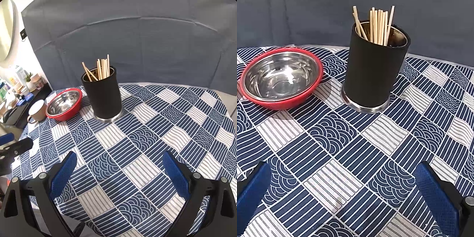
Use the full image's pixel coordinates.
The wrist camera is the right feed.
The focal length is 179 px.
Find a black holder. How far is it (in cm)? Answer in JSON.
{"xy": [375, 72], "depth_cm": 30.5}
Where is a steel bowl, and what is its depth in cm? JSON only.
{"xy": [282, 76], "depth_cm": 39.8}
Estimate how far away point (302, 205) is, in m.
0.258
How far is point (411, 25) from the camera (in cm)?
45.1
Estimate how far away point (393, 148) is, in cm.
34.0
